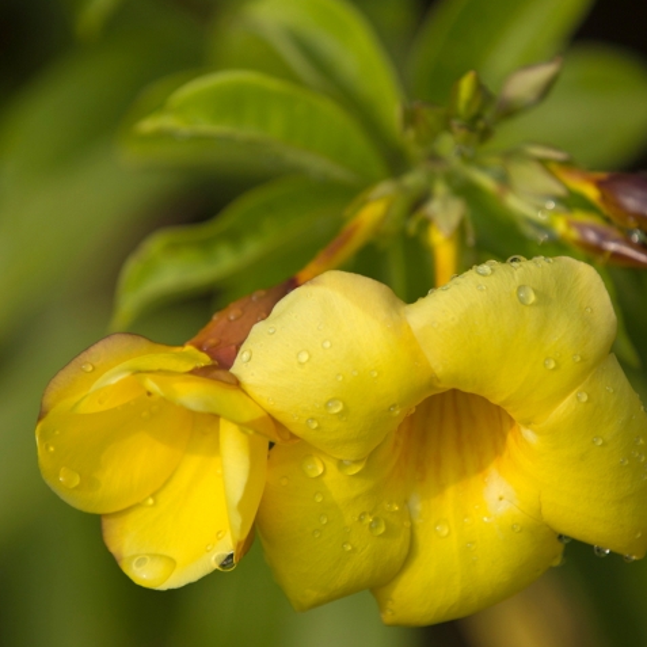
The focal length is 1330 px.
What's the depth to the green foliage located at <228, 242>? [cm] 22.0 cm
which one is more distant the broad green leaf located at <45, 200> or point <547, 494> the broad green leaf located at <45, 200>
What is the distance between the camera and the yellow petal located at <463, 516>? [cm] 17.4 cm
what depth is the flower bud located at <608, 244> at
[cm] 18.5 cm
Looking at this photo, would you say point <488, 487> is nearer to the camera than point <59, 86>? yes
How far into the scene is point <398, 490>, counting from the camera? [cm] 17.4 cm
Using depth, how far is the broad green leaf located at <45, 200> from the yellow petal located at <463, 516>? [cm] 14.5 cm
